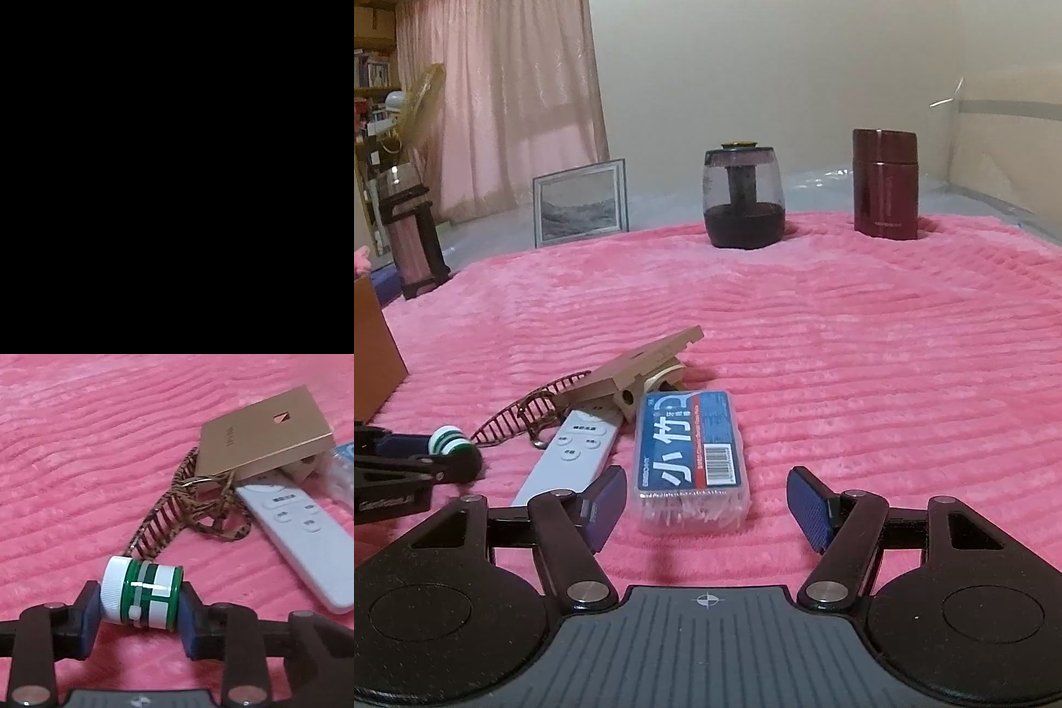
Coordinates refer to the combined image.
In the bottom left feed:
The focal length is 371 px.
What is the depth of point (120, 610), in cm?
14.0
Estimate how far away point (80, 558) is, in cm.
19.9
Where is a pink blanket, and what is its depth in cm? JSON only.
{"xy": [30, 462], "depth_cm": 27.3}
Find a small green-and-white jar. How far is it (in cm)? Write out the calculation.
Position in the image: (142, 599)
Opposite edges: (135, 626), (144, 560)
Span in the image = sqrt((144 - 135)^2 + (626 - 560)^2) = 67 px
Real span: about 2.7 cm
Distance from the camera = focal length * real span / span in the image = 371 * 2.7 / 67 = 15.0 cm
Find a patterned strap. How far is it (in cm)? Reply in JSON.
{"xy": [189, 514], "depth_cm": 21.1}
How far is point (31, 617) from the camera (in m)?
0.097
